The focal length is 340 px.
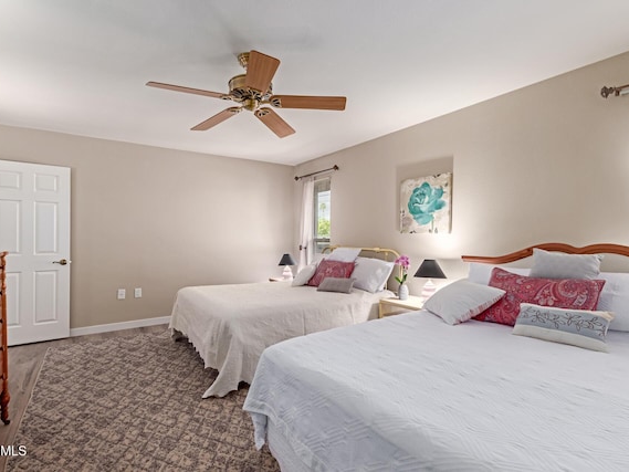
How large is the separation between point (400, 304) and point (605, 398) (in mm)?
2083

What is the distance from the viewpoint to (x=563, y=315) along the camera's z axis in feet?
6.28

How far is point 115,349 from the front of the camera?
354cm

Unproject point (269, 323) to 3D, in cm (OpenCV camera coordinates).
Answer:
(-39, 75, 286)

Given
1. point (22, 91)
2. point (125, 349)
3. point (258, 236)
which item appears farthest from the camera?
point (258, 236)

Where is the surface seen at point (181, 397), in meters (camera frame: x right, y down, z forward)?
(-1.03, 1.24, 2.55)

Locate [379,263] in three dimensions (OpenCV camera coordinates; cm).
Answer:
(73, 31, 380)

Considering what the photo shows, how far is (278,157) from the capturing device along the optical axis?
5.32 meters

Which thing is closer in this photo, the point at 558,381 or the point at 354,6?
the point at 558,381

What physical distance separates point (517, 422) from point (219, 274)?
15.1 feet

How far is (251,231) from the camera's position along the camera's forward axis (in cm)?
546

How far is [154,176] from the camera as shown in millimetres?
4579

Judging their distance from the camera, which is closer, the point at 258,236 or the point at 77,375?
the point at 77,375

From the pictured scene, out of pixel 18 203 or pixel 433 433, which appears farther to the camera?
pixel 18 203

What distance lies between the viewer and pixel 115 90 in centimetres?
280

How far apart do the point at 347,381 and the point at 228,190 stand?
14.2ft

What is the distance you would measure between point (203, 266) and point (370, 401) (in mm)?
4247

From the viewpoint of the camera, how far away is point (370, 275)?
3738 mm

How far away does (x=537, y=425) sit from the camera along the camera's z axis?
1.06m

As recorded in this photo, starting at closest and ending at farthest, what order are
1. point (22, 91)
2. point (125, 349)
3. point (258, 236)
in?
point (22, 91) < point (125, 349) < point (258, 236)

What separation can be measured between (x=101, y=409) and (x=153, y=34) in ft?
8.46

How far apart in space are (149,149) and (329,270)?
2.99 m

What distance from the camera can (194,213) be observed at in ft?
16.1
